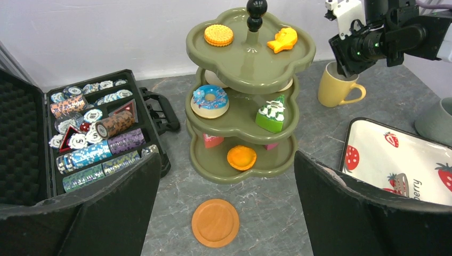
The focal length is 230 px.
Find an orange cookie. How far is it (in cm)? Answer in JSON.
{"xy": [218, 34], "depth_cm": 36.8}
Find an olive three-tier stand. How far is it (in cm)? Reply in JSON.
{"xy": [256, 71], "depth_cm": 33.3}
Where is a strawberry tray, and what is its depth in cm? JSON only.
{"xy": [394, 160], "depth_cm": 52.9}
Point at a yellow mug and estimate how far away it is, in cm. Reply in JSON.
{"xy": [336, 86], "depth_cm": 56.5}
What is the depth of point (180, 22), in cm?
60.3
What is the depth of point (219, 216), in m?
0.44
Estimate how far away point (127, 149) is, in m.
0.47
